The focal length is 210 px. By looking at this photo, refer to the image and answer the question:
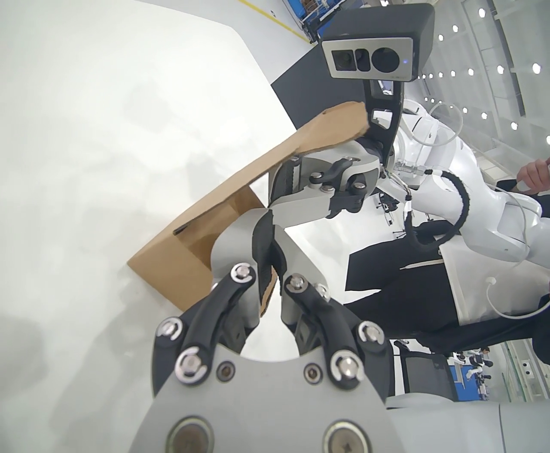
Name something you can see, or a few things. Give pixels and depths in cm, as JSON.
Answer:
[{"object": "carton", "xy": [171, 266], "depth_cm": 14.5}]

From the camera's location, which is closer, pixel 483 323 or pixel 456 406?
pixel 456 406

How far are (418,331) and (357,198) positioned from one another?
751 mm

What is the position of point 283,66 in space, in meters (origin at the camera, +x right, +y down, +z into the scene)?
(0.211, -2.267, 2.773)

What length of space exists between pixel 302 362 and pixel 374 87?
207 mm

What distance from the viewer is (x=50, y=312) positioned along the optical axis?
0.12m

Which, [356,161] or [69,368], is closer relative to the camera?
[69,368]

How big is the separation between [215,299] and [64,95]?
220 millimetres

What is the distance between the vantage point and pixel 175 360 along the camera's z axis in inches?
2.50

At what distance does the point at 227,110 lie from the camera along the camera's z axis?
32.3cm

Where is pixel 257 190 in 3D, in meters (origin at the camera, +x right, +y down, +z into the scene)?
(-0.016, -0.060, 0.322)

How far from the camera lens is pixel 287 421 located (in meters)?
0.05

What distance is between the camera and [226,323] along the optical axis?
7.4 cm

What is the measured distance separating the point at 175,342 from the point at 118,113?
0.733ft

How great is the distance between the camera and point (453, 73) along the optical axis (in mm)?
4465

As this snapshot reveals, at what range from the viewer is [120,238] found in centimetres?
16.1

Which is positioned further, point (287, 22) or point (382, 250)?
point (287, 22)

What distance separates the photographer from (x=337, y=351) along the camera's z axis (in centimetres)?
6.1
